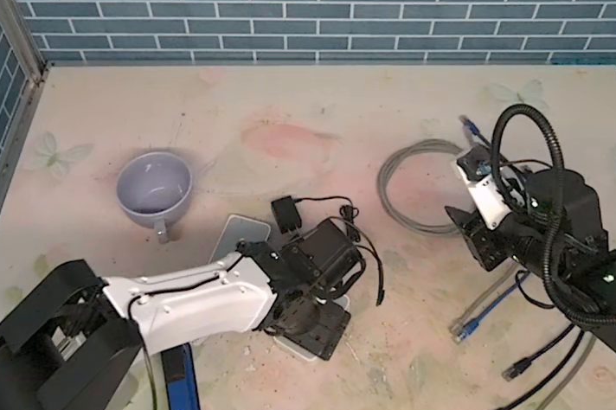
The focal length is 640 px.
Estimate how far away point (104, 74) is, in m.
1.236
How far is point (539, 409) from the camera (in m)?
0.833
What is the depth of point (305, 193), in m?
1.046
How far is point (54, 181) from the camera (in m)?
1.074
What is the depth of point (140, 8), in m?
1.177
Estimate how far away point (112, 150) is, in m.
1.103
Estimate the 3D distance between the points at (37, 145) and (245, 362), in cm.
54.4
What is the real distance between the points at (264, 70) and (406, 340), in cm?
58.1
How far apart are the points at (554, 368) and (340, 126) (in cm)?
51.9
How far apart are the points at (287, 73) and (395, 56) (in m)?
0.222
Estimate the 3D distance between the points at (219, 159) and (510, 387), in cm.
57.4
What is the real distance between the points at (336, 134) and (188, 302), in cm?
63.6
